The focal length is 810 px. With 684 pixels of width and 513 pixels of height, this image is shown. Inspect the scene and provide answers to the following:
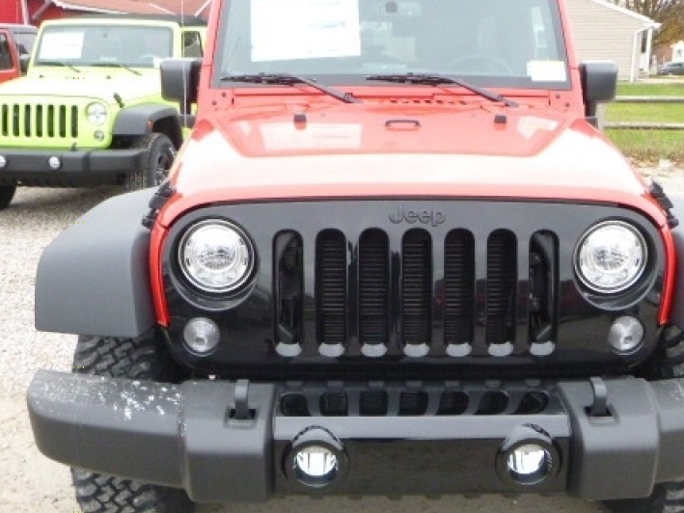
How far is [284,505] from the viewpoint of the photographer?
273 cm

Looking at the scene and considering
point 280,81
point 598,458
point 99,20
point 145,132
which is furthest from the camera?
point 99,20

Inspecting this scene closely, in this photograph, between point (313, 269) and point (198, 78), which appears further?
point (198, 78)

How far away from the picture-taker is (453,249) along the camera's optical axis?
1945 mm

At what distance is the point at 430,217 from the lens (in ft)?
6.24

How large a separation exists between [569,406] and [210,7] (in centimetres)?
225

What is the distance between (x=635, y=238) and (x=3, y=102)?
577cm

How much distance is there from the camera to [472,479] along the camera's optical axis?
1.85 m

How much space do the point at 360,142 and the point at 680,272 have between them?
0.91 meters

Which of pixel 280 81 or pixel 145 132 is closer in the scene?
pixel 280 81

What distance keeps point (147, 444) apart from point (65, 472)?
1.25m

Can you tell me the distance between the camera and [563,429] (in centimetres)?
180

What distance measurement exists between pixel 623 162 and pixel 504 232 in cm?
55

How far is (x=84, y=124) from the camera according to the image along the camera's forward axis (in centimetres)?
634

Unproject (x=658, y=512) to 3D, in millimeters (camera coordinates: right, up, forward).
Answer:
(928, -751, 2335)

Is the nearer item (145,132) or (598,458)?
(598,458)

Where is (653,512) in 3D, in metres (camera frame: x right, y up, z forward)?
(0.92, -0.76, 2.36)

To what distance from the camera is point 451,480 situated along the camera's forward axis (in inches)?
73.1

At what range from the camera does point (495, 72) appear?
121 inches

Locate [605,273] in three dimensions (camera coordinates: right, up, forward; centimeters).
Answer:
(64, -4, 193)

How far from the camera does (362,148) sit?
2190 mm

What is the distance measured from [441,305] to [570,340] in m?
0.33

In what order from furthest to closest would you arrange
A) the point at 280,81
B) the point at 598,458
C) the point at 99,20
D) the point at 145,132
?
1. the point at 99,20
2. the point at 145,132
3. the point at 280,81
4. the point at 598,458
